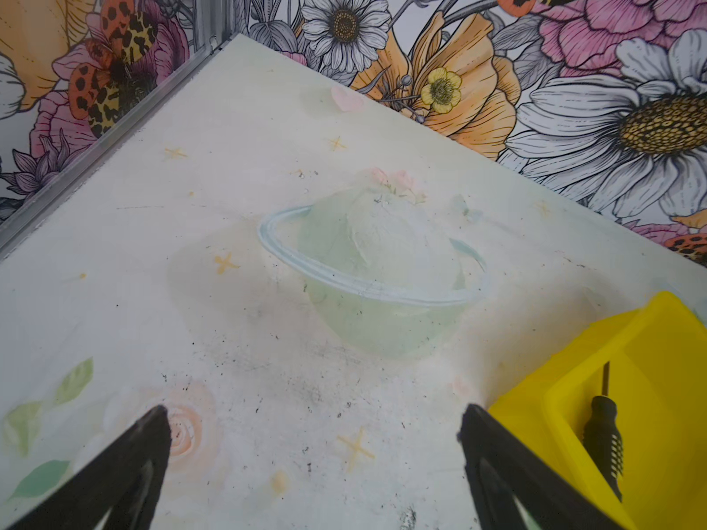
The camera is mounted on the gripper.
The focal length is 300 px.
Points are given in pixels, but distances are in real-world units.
The spot at pixel x=24, y=47 lies at a distance from the spot at pixel x=627, y=303 of about 687 mm.
The estimated depth of the spot at pixel x=500, y=446 from the camera is 84 mm.
distance from the spot at pixel x=500, y=446 to the spot at pixel x=234, y=304 is roughly 219 mm
From the look of it, the spot at pixel x=234, y=304 is 250 mm from the camera.
